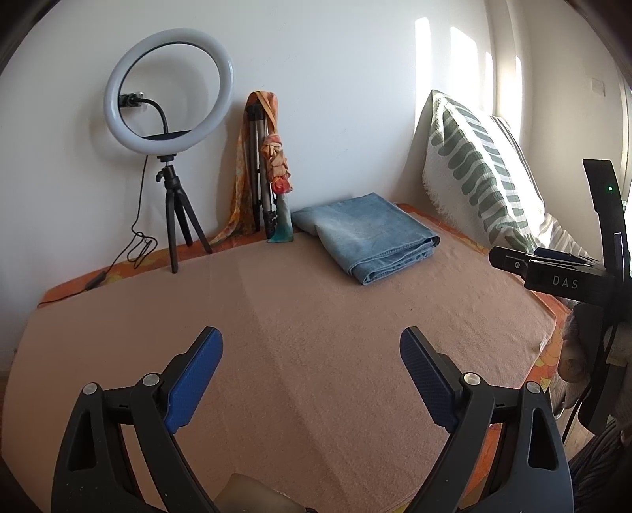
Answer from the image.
**Question:** At which pixel can you see a small tripod, and how far away, in mm? Not visible? Then just say 'absent'.
**Answer:** x=170, y=183, 359 mm

**Question:** If you stretched a string from pixel x=408, y=392 straight to the tan blanket at x=316, y=324, how long would it be (mm)? Not visible? Then just say 'absent'.
**Answer:** Around 148 mm, point to point.

**Question:** Give a pixel on the orange scarf, and its distance along the optical axis in mm. Not visible? Then just say 'absent'.
**Answer:** x=276, y=164, 414 mm

**Question:** what depth is pixel x=468, y=84 at
Measure in mm.
**Answer:** It's about 585 mm away.

**Question:** Point to the blue jeans, then give the depth in mm. Not visible? Then just say 'absent'.
**Answer:** x=367, y=233, 468 mm

